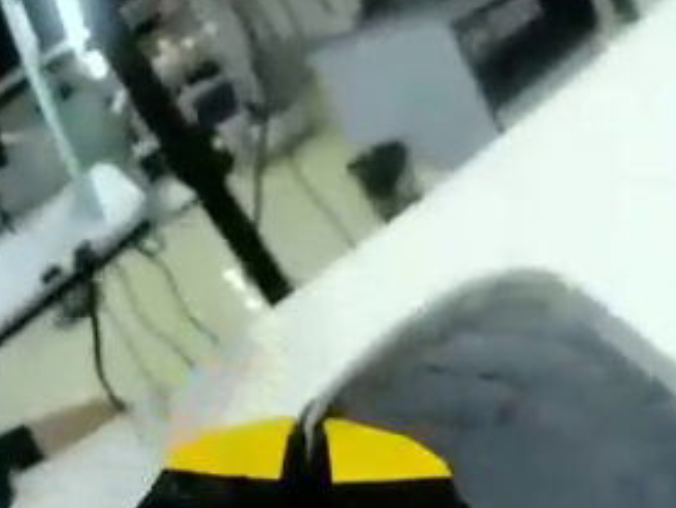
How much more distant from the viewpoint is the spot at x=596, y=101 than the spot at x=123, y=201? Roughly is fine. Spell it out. one hundred twenty-one millimetres
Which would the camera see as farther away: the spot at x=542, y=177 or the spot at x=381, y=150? the spot at x=381, y=150
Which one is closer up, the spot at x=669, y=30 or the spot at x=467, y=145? the spot at x=669, y=30
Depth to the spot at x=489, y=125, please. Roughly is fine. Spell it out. one thousand nine hundred thirty millimetres
